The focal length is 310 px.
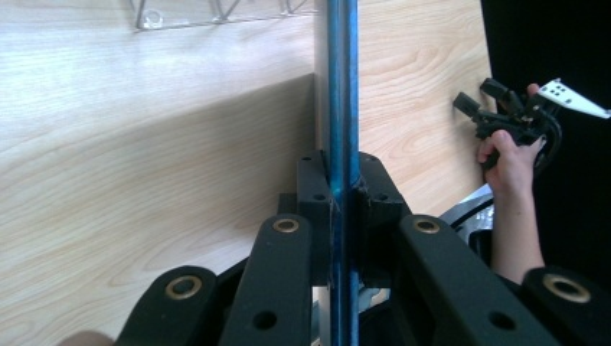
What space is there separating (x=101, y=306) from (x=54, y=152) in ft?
0.433

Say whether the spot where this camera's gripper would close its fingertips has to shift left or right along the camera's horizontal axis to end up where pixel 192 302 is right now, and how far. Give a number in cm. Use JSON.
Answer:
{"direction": "left", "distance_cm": 3.1}

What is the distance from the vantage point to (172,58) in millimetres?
282

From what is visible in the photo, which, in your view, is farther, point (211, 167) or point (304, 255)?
point (211, 167)

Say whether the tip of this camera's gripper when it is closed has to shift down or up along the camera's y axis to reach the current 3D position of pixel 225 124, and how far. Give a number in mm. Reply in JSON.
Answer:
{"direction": "up", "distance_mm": 50}

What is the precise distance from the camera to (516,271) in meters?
0.508

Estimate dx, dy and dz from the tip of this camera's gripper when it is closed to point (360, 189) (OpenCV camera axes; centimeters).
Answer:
(0.6, 0.3, -2.2)

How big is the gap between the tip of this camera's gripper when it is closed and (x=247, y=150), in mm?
226

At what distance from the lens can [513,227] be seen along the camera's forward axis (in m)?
0.513

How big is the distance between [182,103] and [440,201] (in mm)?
413

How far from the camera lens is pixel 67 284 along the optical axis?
24.8 cm

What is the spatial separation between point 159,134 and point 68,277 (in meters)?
0.135

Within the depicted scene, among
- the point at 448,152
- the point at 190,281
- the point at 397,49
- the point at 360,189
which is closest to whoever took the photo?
the point at 190,281

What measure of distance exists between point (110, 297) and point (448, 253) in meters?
0.293

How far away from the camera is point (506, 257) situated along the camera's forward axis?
1.704ft

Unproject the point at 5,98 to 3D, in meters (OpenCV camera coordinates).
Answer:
(-0.216, -0.054, 0.224)

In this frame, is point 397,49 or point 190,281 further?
point 397,49

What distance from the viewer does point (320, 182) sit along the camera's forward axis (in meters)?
0.095

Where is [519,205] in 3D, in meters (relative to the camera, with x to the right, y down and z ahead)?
(0.349, 0.053, 0.507)

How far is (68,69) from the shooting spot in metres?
0.242

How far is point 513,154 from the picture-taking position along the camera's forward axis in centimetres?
47.6

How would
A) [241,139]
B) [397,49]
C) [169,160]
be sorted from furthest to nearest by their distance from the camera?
[397,49], [241,139], [169,160]

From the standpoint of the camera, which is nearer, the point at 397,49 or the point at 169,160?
the point at 169,160

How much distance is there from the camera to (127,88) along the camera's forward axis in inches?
10.41

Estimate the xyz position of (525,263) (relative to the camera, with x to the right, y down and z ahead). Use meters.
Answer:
(0.357, 0.146, 0.504)

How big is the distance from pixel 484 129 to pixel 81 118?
1.687 feet

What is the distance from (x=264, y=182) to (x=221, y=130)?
0.071 metres
